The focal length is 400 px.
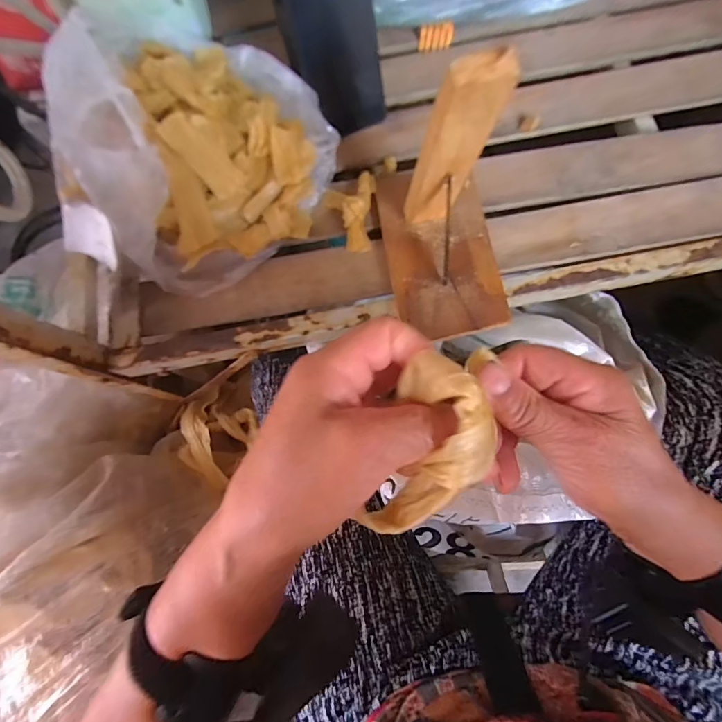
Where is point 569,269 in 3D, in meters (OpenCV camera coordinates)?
(0.204, -0.089, 0.392)

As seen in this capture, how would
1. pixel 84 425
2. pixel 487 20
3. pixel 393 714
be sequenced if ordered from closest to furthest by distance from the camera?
pixel 393 714
pixel 487 20
pixel 84 425

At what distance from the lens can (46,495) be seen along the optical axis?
1.519 ft

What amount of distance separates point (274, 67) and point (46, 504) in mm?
532

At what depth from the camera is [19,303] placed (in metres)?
0.58

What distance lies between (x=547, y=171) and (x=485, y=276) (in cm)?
14.1

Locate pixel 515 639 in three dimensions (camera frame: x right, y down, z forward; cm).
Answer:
(12.9, 23.3, 33.6)

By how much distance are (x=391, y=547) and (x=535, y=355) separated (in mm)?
266

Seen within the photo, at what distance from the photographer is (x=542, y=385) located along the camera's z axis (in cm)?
19.8

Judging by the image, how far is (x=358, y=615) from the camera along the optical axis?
352mm

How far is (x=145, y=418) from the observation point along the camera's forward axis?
1.909 feet

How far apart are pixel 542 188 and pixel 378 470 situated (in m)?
0.38

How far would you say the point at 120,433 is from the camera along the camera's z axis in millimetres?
568

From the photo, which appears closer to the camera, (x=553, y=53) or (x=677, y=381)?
(x=677, y=381)

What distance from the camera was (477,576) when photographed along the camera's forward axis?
0.65 m

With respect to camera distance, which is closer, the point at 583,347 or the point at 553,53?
the point at 583,347

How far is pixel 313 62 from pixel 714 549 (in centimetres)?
45.6

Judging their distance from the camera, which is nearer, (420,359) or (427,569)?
(420,359)

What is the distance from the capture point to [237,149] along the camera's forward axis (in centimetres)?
37.9

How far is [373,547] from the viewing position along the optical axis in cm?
37.6

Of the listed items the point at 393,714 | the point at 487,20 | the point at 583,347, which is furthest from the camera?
the point at 487,20

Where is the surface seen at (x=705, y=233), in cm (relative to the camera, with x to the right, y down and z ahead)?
(34.4, -12.7, 40.1)

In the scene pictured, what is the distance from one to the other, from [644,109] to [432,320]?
347 millimetres
